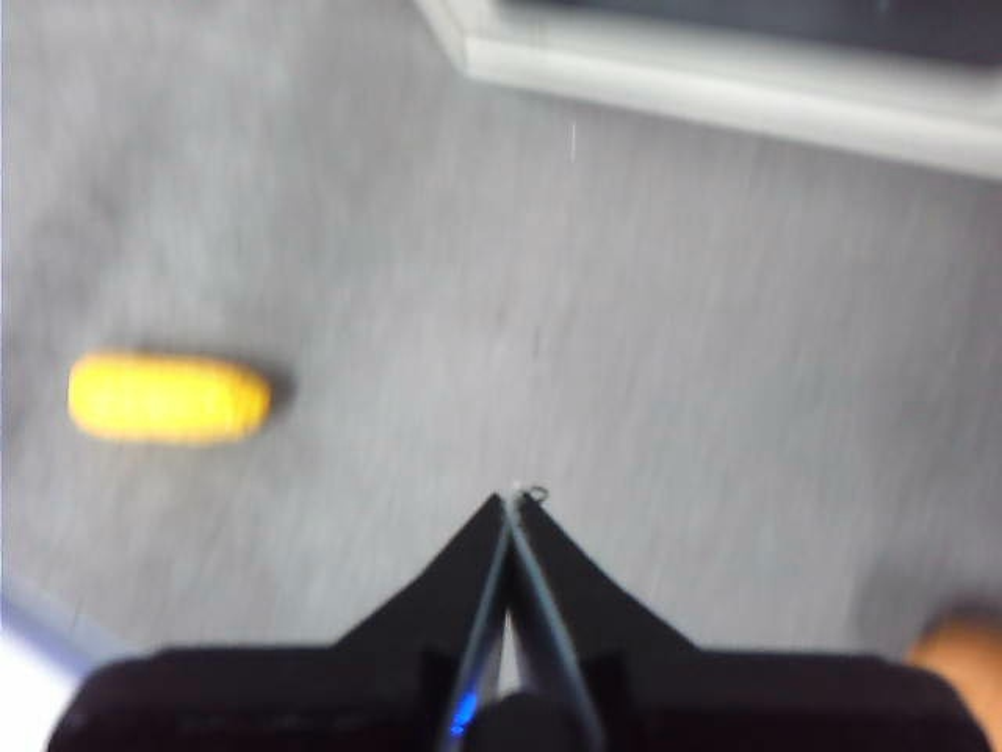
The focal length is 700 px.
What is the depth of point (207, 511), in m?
0.428
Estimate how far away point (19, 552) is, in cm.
46.6
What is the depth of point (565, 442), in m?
0.370
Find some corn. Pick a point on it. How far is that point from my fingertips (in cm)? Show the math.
Where the fingertips would meet: pixel (512, 509), depth ≈ 13.4 cm
Corn: pixel (122, 395), depth ≈ 40.9 cm
Forward = object depth − fingertip depth = 40.9 − 13.4 = 27.5 cm
Right of the fingertips ≈ -22.5 cm
Down from the fingertips ≈ -1.3 cm
Total distance = √(forward² + right² + down²) = √(27.5² + (-22.5)² + (-1.3)²) = 35.6 cm
